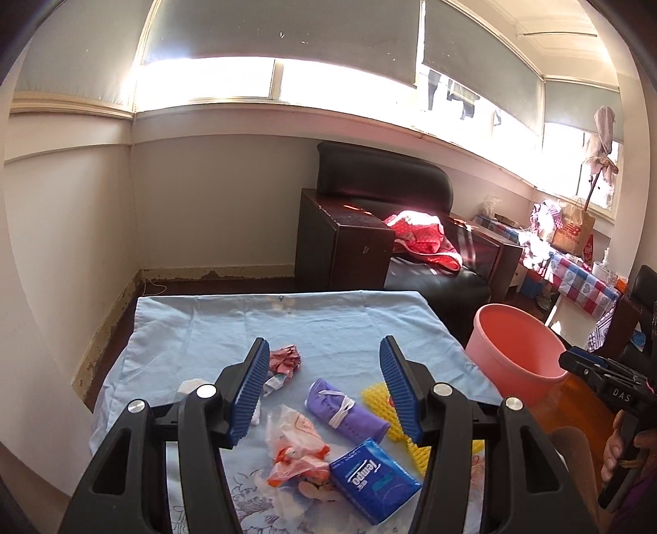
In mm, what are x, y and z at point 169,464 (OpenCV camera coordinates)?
(-148, 175, 156)

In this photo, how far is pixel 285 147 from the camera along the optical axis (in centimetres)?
114.0

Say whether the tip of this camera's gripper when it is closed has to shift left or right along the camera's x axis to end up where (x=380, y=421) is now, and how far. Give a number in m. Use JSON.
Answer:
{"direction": "right", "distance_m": 0.055}

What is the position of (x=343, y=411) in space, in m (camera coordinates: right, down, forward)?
(0.018, 0.135, 0.234)

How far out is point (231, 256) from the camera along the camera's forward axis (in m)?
1.371

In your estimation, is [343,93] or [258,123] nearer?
[258,123]

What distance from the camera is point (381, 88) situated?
1156 millimetres

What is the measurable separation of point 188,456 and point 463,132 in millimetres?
2026

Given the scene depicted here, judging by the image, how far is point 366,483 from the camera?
158 millimetres

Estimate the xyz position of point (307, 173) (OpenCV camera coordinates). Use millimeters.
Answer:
(-98, -554, 1243)

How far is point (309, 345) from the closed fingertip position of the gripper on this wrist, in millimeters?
231

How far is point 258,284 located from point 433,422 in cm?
142.2

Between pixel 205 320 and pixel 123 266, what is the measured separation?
3.551 ft

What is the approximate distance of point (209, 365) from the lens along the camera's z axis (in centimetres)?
28.7

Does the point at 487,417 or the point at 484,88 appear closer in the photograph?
the point at 487,417

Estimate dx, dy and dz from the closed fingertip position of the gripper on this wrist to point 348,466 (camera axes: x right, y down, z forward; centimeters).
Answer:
(1.9, 12.6, 4.4)

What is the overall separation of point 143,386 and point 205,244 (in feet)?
3.906

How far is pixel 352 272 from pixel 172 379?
577 mm

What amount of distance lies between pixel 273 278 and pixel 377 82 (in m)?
1.347

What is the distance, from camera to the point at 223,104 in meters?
0.912

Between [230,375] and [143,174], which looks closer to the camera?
[230,375]

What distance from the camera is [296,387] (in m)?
0.282

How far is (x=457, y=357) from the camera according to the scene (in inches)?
13.45

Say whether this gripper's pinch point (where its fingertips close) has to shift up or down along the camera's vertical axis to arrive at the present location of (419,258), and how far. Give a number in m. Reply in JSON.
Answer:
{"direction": "up", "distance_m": 0.120}

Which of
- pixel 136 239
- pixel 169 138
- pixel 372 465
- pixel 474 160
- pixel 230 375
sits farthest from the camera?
pixel 474 160

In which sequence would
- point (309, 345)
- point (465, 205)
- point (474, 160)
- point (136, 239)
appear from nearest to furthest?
point (309, 345)
point (136, 239)
point (474, 160)
point (465, 205)

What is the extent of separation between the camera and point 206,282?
1.349 metres
